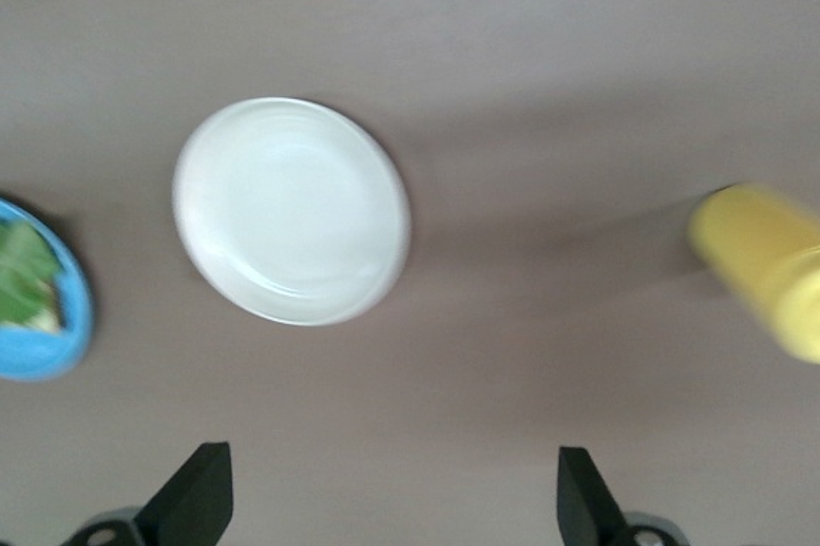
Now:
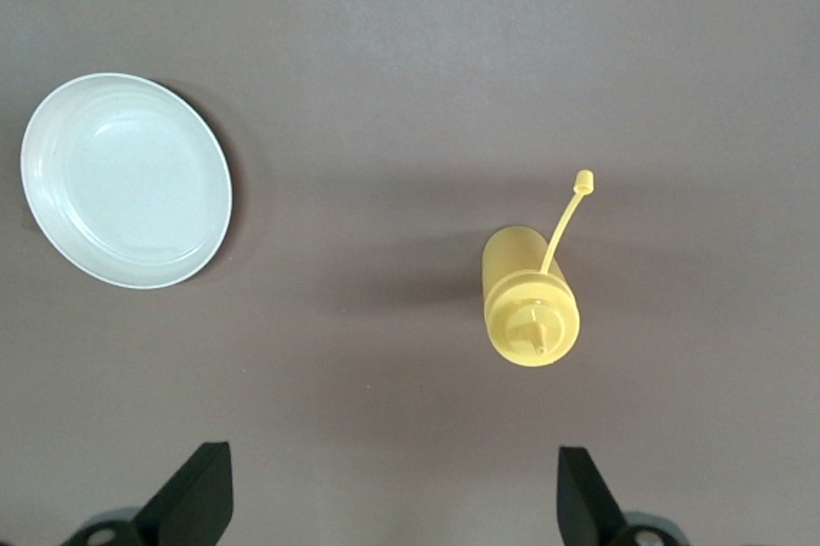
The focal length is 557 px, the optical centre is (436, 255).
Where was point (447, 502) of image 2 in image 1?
[673, 500]
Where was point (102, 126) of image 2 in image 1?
[251, 158]
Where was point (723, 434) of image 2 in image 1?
out of view
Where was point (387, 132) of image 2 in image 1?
[571, 105]
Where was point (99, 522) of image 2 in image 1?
on the gripper
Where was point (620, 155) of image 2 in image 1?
out of view
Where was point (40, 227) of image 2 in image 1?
[202, 274]
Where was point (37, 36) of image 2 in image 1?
[170, 73]
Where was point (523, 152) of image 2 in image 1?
[739, 99]
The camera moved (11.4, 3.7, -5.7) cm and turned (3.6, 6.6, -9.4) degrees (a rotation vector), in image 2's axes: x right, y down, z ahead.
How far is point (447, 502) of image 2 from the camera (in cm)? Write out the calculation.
In image 1: (673, 500)
Lens distortion: small
Without the rotation = (673, 500) rotated by (-3.6, -6.6, 9.4) degrees = (562, 563)
Parallax in x = 562 − 447 = 115 px
Pixels from centre = 562 − 436 = 126 px
Depth = (focal length × move right − pixels from centre × move ahead) / parallax = (557 × 11.4 − 126 × (-5.7)) / 115 = (6349.8 − (-718.2)) / 115 = 7068 / 115 = 61.5 cm
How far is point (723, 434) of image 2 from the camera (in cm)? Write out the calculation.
In image 1: out of view, so can't triangulate
Depth ≈ 56.6 cm
